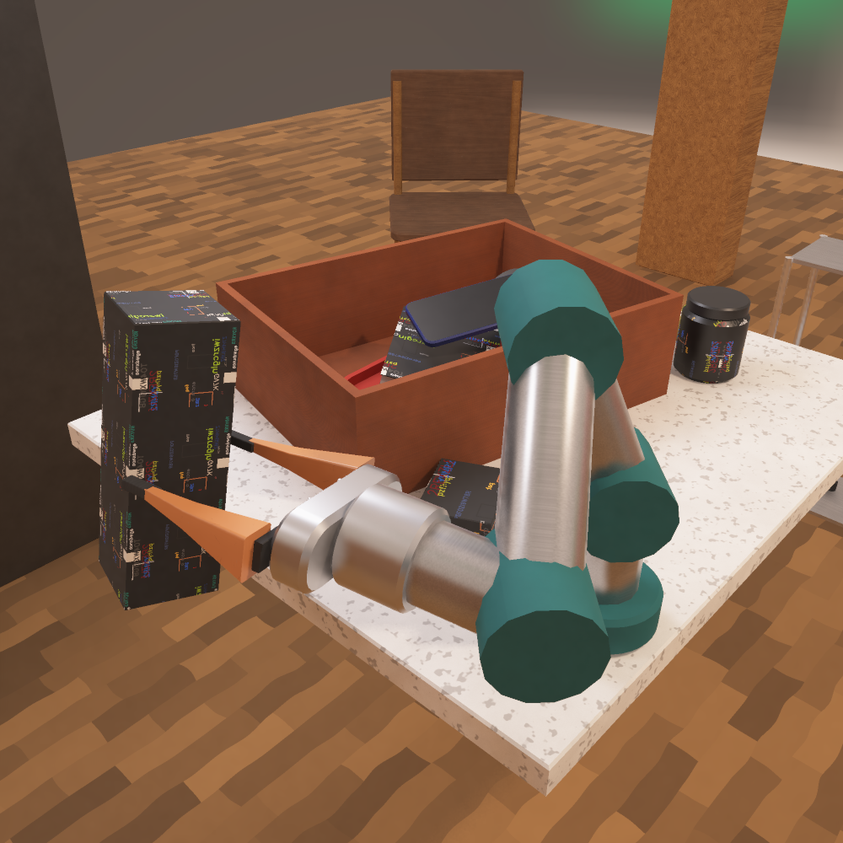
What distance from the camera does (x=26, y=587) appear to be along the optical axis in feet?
6.42

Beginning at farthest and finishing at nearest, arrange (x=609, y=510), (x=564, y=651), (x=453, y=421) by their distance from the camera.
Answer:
(x=453, y=421) → (x=609, y=510) → (x=564, y=651)

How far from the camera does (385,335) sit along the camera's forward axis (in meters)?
1.10

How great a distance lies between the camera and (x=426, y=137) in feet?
9.40

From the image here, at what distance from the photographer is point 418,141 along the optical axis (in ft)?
9.41

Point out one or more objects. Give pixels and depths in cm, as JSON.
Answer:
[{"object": "box", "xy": [163, 436], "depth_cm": 56.3}]

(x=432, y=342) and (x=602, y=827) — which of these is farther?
(x=602, y=827)

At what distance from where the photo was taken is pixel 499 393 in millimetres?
833

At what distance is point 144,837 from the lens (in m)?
1.44

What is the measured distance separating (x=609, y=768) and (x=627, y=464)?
1.16 meters

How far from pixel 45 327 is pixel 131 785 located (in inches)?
35.98

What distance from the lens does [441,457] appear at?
0.83 meters

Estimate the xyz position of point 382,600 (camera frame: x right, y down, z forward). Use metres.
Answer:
(-0.023, 0.105, 0.515)

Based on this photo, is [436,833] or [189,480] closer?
[189,480]

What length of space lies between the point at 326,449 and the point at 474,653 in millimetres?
258

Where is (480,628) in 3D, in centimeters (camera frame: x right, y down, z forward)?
(3.2, 11.2, 47.7)

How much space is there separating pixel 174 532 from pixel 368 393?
0.21 m

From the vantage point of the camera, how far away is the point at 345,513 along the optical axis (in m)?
0.52
